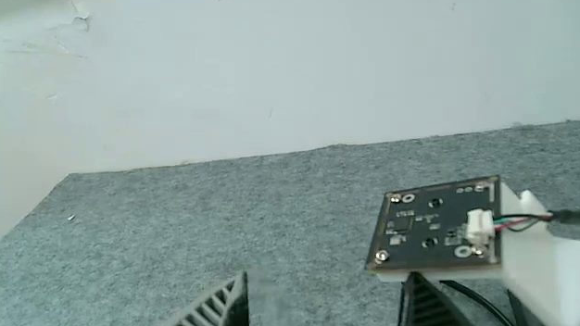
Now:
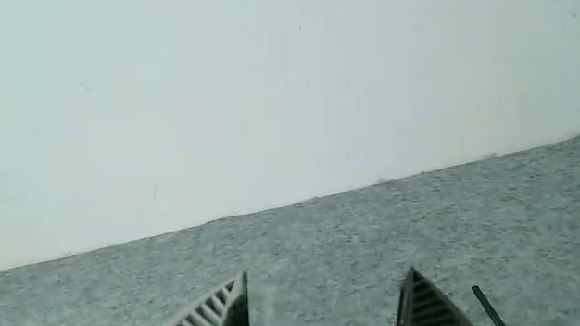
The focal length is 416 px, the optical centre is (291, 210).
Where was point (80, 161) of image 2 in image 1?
[205, 73]
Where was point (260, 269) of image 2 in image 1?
[372, 204]
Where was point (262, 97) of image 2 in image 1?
[400, 18]
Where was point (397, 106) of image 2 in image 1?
[556, 41]
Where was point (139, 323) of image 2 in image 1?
[250, 237]
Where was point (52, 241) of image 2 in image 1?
[172, 148]
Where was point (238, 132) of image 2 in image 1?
[366, 56]
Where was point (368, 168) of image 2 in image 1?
[504, 109]
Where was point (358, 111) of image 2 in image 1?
[508, 42]
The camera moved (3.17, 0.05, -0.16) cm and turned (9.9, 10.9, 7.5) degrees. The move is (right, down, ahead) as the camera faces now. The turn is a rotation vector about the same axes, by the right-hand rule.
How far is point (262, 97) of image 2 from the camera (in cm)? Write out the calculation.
Same point in image 1: (400, 18)
Lens distortion: small
Corrected for the turn = (400, 18) rotated by (-9.9, -10.9, -7.5) degrees = (295, 97)
Shift in x = 295 - 262 = 33 px
Pixels from centre = 295 - 291 = 4 px
Depth = (focal length * move right - pixels from centre * move ahead) / shift = (416 * 3.17 - 4 * (-0.16)) / 33 = (1318.72 - (-0.64)) / 33 = 1319.36 / 33 = 40.0 cm
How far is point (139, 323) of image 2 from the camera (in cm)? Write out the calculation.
Same point in image 1: (250, 237)
Lens distortion: small
Corrected for the turn = (250, 237) rotated by (-9.9, -10.9, -7.5) degrees = (174, 324)
Shift in x = 174 - 139 = 35 px
Pixels from centre = 174 - 291 = -117 px
Depth = (focal length * move right - pixels from centre * move ahead) / shift = (416 * 3.17 - (-117) * (-0.16)) / 35 = (1318.72 - 18.72) / 35 = 1300 / 35 = 37.1 cm
